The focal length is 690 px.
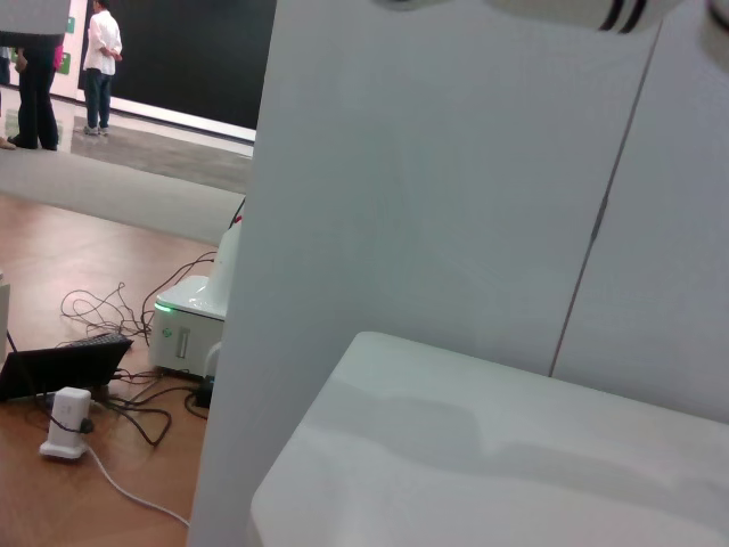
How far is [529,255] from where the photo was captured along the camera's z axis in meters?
0.740

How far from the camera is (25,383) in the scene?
5.560 ft

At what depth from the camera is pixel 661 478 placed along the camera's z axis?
579 mm

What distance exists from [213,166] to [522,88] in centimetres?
473.5

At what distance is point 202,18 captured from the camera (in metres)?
5.399

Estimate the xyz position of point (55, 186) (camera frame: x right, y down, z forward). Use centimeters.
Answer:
(-165.3, -46.8, 363.6)

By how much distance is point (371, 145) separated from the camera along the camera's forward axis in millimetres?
737

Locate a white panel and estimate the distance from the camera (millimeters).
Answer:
[455, 170], 730 millimeters

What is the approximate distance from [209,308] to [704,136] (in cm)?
166.9

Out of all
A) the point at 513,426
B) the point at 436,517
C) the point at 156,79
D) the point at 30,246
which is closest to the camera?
the point at 436,517

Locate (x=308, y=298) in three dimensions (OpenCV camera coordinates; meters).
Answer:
(-0.073, 0.025, 0.793)

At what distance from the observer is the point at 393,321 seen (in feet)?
2.574

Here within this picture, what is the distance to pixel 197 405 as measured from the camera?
1944mm

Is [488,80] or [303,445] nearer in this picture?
[303,445]

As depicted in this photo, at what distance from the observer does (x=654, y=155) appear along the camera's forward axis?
0.695 m

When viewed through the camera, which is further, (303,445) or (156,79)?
(156,79)

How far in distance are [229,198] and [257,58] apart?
5.273ft

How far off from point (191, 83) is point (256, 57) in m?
0.584
